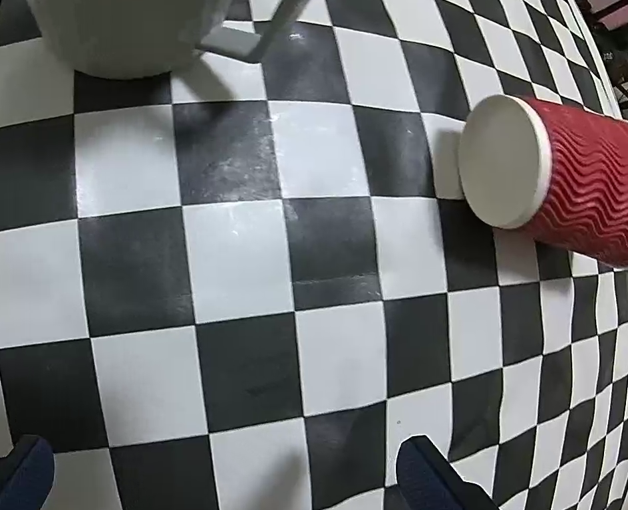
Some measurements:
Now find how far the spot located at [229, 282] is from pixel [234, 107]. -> approximately 7 cm
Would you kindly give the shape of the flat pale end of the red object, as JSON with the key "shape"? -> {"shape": "circular"}
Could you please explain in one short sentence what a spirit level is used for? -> A spirit level is used to check whether a surface is perfectly horizontal or vertical.
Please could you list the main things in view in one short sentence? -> There is a red cup-like object with a white end, part of a grey container with a handle, a checked surface, and two dark gripper tips.
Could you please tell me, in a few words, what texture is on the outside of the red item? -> Raised wavy ridges
